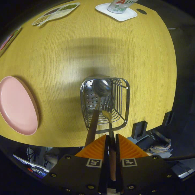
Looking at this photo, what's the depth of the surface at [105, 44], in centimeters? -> Depth: 19.8 cm.
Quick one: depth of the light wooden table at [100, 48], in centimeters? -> Roughly 20.1 cm.
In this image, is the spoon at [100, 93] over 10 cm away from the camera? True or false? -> True.
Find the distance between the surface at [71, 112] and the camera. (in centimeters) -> The camera is 23.5 cm from the surface at [71, 112].
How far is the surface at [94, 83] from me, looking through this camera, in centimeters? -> Approximately 21.7 cm.
